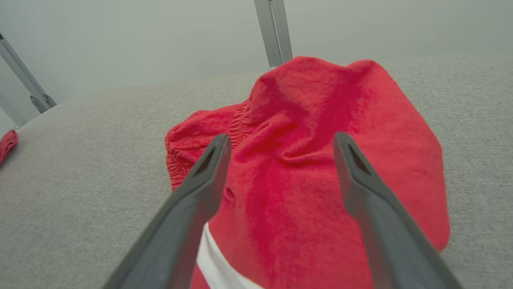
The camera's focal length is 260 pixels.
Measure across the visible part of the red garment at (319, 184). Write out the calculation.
Actual span ≈ 14.2 cm
Endpoints: (224, 256), (417, 111)
Apparent span = √((417 − 224)² + (256 − 111)²) = 241 px
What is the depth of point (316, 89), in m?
0.157
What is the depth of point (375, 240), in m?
0.067
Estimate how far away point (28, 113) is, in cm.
100.8
